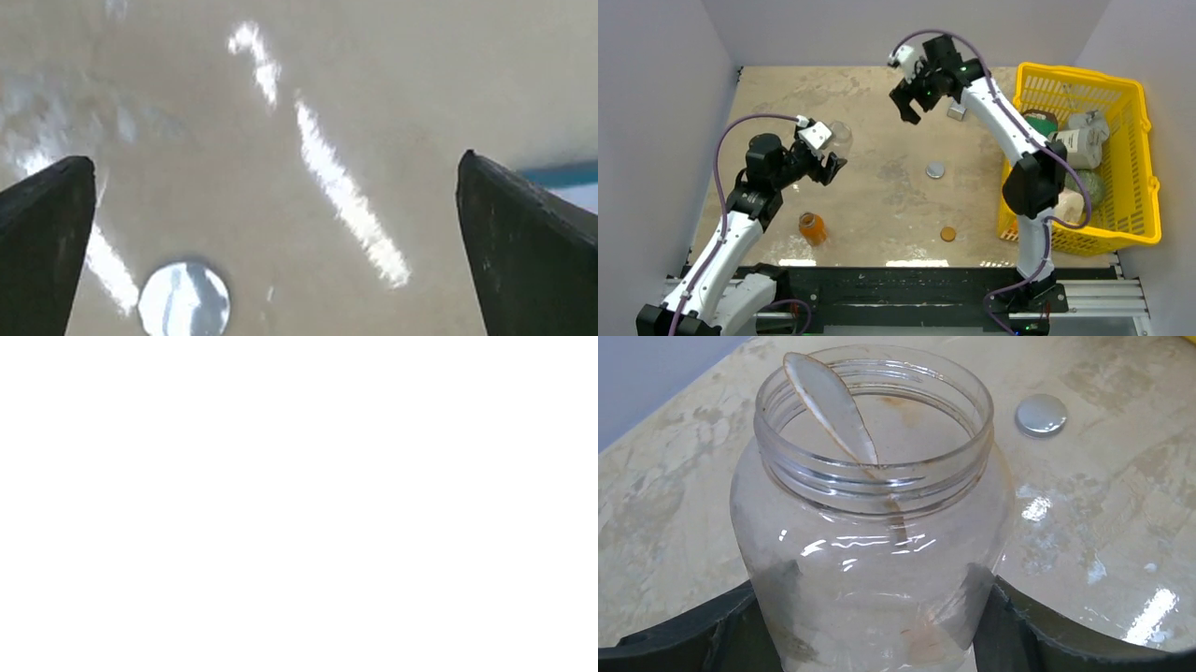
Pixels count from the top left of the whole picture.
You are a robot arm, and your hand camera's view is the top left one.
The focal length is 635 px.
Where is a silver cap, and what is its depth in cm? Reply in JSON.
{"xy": [185, 306], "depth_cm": 36.7}
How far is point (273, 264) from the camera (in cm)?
37.1
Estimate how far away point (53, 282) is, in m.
0.12
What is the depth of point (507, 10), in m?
0.38
